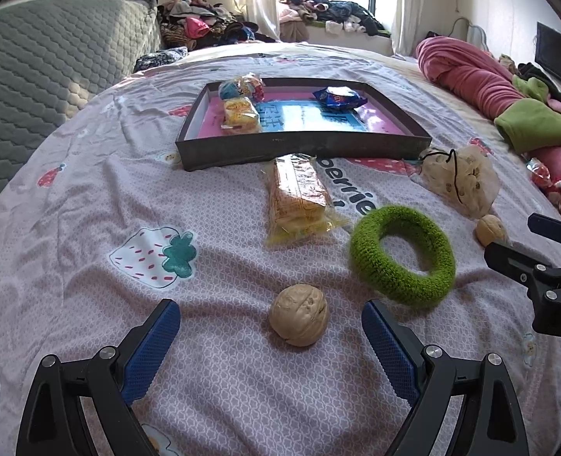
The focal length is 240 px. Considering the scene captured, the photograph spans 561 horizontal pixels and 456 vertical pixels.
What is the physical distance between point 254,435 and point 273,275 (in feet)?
0.303

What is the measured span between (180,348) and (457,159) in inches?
10.60

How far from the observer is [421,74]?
2.631 feet

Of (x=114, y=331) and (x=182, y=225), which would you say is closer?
(x=114, y=331)

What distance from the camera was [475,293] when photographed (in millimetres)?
125

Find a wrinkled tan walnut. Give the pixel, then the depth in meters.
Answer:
(298,320), 0.110 meters

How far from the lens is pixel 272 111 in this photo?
33.0 cm

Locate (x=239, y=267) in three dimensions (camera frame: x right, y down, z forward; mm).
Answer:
(-26, 25, 148)

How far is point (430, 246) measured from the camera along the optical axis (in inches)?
5.51

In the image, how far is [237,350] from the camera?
112 millimetres

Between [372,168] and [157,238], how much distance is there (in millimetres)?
218

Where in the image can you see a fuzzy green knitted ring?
[402,255]

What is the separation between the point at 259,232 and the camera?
171mm

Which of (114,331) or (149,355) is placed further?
(114,331)

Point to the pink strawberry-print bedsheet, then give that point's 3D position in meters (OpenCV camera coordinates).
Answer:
[82, 209], at (-0.203, -0.020, 0.185)

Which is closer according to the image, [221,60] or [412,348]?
[412,348]

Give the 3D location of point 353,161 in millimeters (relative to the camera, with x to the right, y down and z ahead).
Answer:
(79, -72, 247)

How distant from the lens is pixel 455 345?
101mm

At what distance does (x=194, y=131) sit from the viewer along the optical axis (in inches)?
10.73

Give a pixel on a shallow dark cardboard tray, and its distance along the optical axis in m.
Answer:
(304, 148), 0.241 m

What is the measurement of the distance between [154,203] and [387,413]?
22.8 cm
